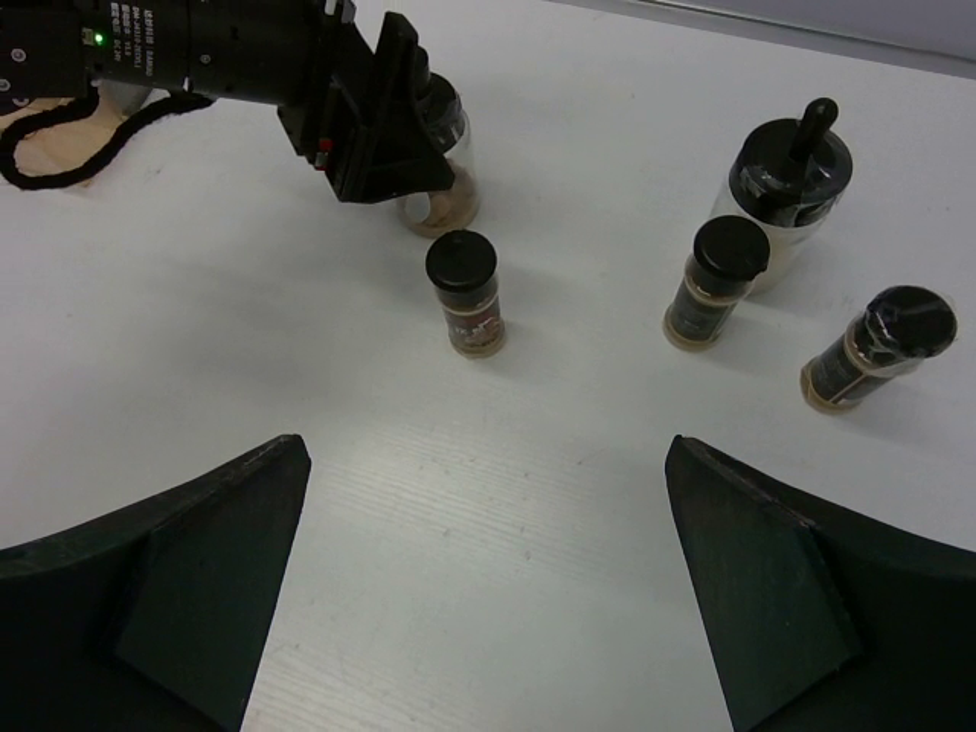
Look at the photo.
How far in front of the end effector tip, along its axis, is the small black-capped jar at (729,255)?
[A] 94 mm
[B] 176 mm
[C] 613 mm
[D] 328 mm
[B]
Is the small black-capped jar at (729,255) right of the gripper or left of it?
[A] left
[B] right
[B]
